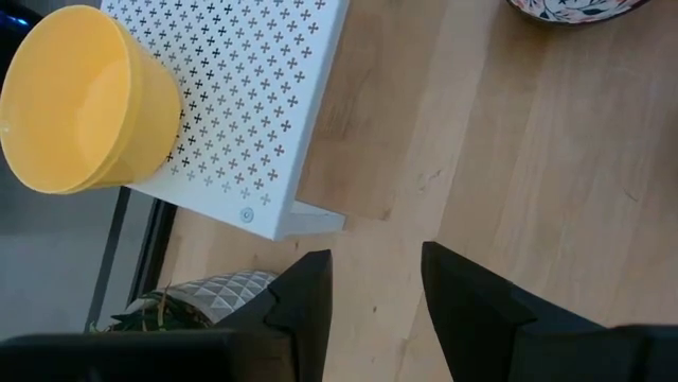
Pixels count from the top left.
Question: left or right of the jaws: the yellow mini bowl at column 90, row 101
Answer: I'd say left.

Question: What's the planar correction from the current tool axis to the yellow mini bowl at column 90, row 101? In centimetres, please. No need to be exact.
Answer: Go 20 centimetres left and 3 centimetres up.

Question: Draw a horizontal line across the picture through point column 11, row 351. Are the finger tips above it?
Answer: Yes.

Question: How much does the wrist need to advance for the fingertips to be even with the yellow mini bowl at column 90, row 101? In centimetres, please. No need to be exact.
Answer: Around 17 centimetres forward.

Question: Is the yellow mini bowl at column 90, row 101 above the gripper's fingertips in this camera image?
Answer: Yes.

